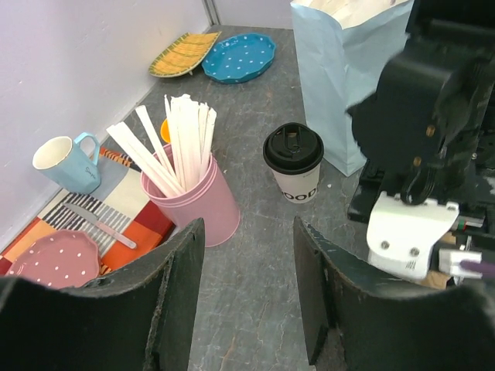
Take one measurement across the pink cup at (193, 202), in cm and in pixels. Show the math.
True size ≈ 10.1 cm
Opposite edges: (165, 215), (228, 186)
Apparent size = √((228 − 165)² + (215 − 186)²) = 69 px
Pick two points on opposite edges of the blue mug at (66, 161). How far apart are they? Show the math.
True size ≈ 10.5 cm
Opposite edges: (66, 137), (66, 189)
Apparent size = 189 − 137 = 52 px
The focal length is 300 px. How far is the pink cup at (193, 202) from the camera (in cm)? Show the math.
Distance from the camera = focal length × true size / apparent size = 300 × 10.1 / 69 = 43.9 cm
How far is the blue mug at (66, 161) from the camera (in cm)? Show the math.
Distance from the camera = focal length × true size / apparent size = 300 × 10.5 / 52 = 60.6 cm
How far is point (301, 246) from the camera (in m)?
0.126
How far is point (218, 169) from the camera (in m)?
0.435
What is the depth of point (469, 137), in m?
0.228
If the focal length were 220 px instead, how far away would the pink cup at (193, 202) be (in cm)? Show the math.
Distance from the camera = focal length × true size / apparent size = 220 × 10.1 / 69 = 32.2 cm
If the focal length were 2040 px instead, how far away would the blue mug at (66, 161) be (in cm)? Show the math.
Distance from the camera = focal length × true size / apparent size = 2040 × 10.5 / 52 = 411.9 cm
